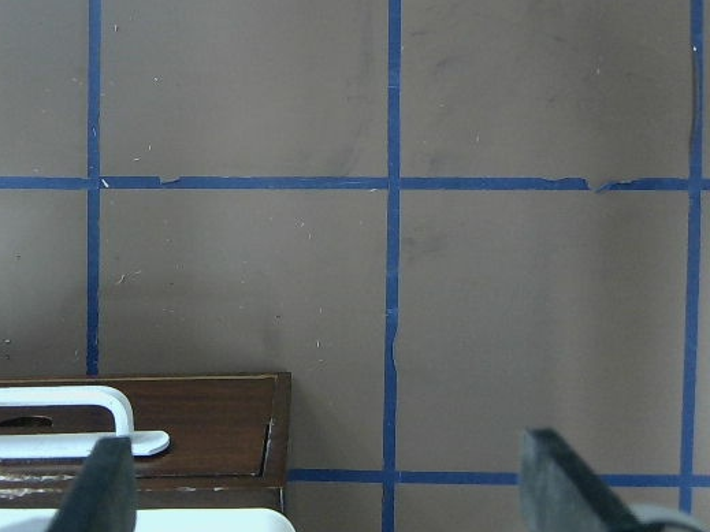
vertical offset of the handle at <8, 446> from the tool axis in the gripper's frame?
It's 4.1 in down.
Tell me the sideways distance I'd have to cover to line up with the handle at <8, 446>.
6.9 in left, roughly.
